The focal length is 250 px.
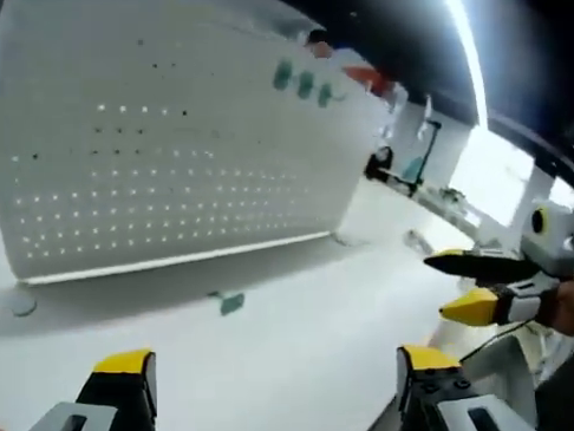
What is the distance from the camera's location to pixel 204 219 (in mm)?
370

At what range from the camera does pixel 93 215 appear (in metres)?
0.24

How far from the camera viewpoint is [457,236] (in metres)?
1.34

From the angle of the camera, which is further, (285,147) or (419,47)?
(419,47)

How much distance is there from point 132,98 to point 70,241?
0.19 metres

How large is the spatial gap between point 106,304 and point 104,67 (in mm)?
281

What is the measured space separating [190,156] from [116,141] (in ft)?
0.34

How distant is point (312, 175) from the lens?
1.618ft

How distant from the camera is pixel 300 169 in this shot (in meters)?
0.46

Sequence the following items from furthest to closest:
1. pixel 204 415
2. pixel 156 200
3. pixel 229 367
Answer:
pixel 156 200 > pixel 229 367 > pixel 204 415

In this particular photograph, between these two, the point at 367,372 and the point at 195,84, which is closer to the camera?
the point at 195,84

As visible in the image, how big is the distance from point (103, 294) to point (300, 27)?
3689mm

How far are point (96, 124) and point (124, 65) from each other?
71 mm

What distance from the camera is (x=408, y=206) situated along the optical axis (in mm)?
1530

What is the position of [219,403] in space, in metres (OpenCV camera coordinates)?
(-0.067, 0.189, 0.195)

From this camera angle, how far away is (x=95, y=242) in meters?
0.26

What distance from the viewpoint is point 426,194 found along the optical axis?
120.48 inches

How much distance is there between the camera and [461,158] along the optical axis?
4.15 metres

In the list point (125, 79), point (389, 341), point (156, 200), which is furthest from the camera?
point (389, 341)

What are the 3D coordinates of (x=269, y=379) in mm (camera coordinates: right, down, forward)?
(-18, 186, 242)

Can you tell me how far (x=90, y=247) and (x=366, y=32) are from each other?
151.52 inches

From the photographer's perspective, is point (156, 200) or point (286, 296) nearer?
point (156, 200)

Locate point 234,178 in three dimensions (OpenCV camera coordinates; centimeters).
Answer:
(-7.9, -5.6, 37.2)
